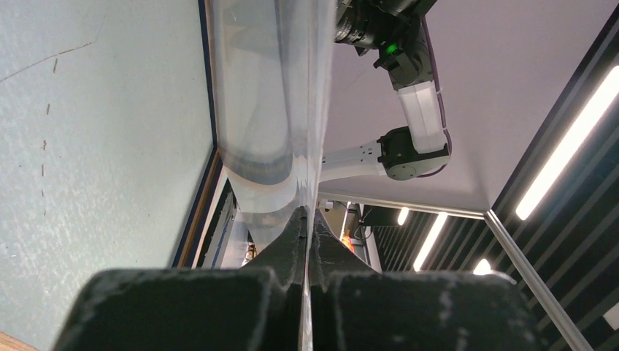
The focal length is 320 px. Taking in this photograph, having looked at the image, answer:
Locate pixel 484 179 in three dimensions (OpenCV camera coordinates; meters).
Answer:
(0.611, 0.013, 1.107)

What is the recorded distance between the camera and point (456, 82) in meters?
0.913

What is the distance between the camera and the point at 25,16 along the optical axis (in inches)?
4.68

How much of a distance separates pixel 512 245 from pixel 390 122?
23.36 inches

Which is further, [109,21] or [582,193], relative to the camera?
[582,193]

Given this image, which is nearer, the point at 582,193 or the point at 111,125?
the point at 111,125

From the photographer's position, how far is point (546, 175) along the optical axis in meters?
1.969

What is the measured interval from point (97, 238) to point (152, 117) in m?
0.097

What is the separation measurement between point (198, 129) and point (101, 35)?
0.656 feet

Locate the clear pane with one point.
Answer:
(270, 95)

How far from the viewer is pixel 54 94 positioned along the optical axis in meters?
0.137

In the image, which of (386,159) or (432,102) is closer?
(432,102)

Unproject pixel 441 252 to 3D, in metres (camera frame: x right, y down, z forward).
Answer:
(1.321, 0.777, 3.175)

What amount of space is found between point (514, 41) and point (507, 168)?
431 millimetres

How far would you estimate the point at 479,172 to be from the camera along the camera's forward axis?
1.091m

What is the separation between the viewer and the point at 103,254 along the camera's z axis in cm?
19.4

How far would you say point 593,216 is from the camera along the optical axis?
1692 millimetres

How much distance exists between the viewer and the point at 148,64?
0.221m
